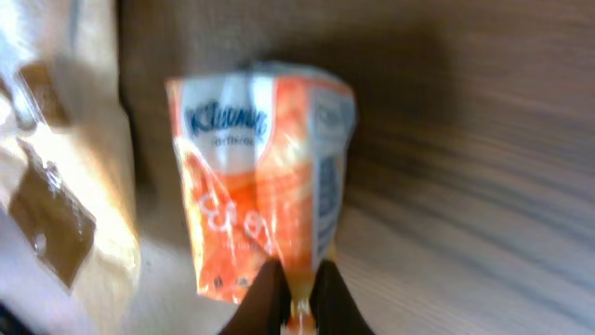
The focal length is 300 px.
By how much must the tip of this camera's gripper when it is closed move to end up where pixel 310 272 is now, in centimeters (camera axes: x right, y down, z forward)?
(0.4, -0.7, -1.5)

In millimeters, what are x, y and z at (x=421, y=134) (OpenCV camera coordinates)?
(36, -9, 84)

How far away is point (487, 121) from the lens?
0.076 meters

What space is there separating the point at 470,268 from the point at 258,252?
64 millimetres

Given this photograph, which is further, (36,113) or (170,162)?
(170,162)

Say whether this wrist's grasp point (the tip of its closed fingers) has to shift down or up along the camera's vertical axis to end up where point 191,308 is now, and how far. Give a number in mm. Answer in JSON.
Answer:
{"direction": "down", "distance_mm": 46}

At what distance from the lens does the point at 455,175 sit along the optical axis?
84 millimetres

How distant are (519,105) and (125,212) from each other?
0.480ft

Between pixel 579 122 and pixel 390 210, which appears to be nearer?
pixel 579 122

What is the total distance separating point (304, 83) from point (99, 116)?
97 mm

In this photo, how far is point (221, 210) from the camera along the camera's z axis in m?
0.089

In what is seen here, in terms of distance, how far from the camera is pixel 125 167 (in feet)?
0.437

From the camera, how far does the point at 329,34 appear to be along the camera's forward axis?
8.8cm

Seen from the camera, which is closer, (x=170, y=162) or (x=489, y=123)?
(x=489, y=123)

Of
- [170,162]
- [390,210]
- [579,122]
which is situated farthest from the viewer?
[170,162]

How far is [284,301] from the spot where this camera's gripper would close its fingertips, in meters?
0.016

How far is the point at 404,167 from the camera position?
0.089m

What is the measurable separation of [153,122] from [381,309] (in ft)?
0.400

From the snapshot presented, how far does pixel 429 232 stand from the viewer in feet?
0.302

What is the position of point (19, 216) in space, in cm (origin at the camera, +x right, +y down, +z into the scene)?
(-16.4, 3.0, 17.9)

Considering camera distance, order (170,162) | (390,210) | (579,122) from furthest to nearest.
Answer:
(170,162), (390,210), (579,122)

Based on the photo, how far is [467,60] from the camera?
74 millimetres

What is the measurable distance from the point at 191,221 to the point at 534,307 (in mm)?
104

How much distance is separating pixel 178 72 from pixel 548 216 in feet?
0.424

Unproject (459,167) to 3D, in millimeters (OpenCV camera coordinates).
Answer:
(45, 0, 83)

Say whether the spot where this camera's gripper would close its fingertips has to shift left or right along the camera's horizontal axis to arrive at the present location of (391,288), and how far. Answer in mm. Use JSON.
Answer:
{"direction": "right", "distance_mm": 34}

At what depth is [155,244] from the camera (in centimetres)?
16.6
